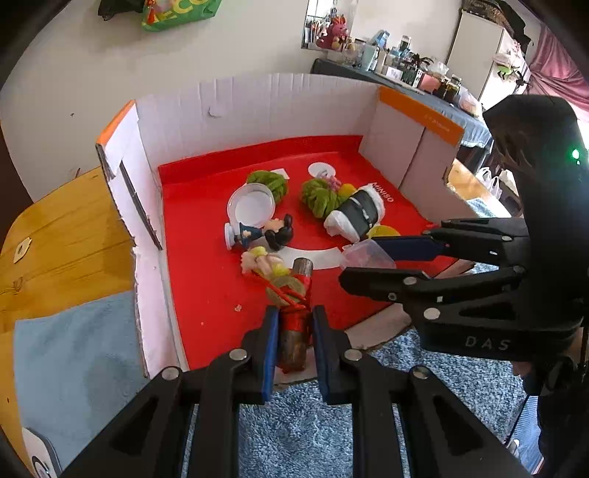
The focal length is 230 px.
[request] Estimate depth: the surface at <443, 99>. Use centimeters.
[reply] 94.0 cm
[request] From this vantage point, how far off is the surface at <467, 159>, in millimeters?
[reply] 1175 mm
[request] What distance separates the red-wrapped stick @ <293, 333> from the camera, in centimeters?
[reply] 11.0 cm
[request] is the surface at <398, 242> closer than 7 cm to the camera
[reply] nope
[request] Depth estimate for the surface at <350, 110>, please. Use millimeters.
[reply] 232 mm
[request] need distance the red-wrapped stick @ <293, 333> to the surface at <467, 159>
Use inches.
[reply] 70.8 in
